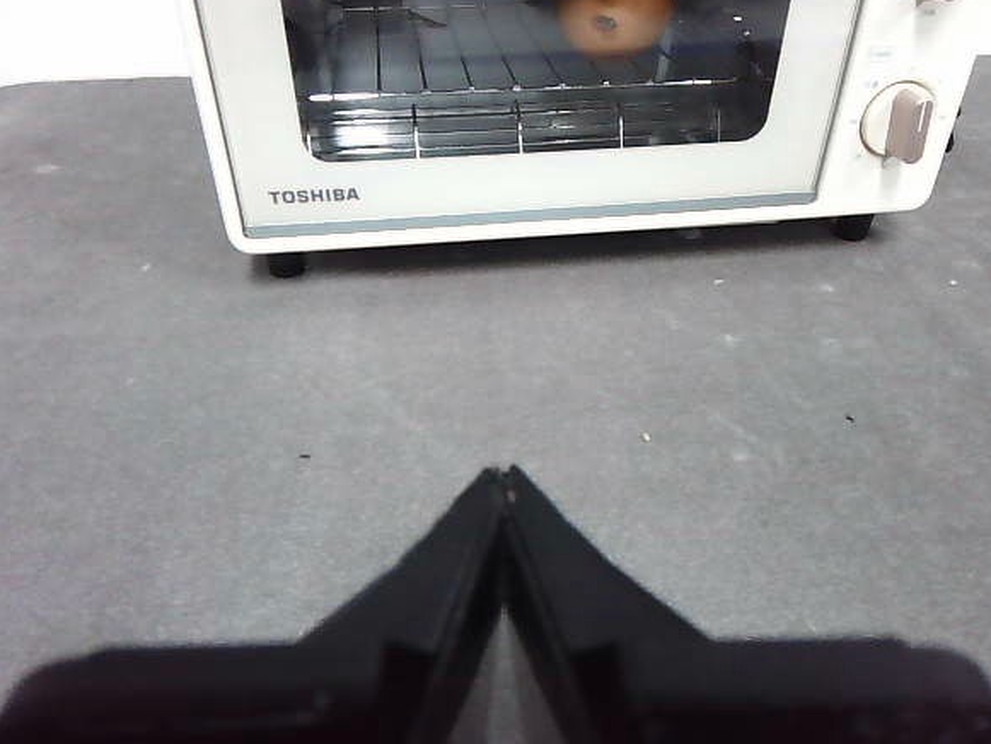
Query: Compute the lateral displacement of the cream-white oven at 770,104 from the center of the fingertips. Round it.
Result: Right by 13 cm
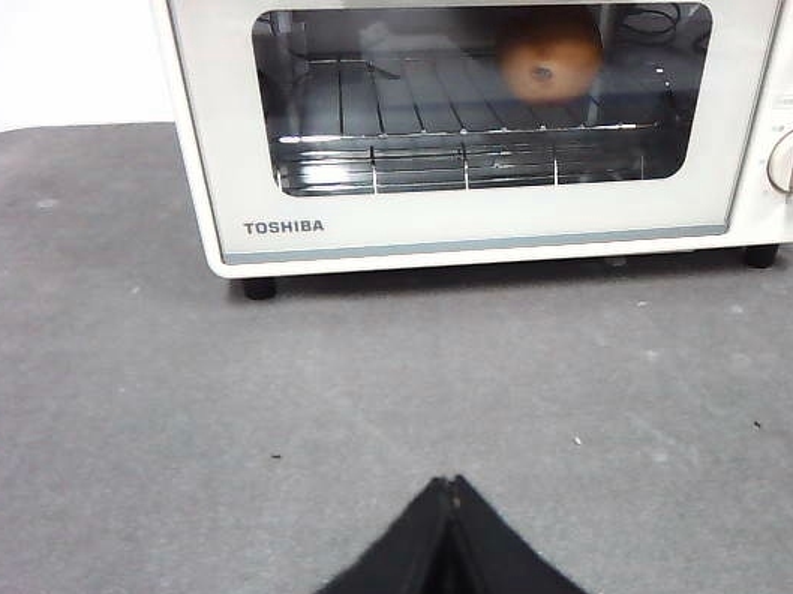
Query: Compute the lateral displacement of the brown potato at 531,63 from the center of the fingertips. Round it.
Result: Right by 4 cm
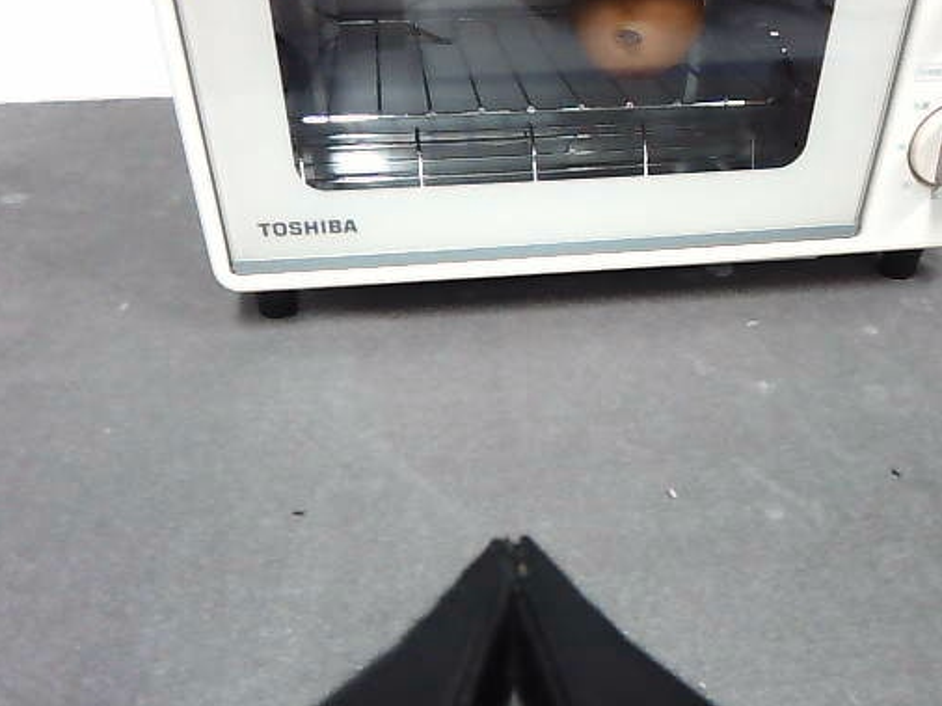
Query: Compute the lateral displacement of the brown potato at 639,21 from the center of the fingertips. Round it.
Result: Right by 5 cm
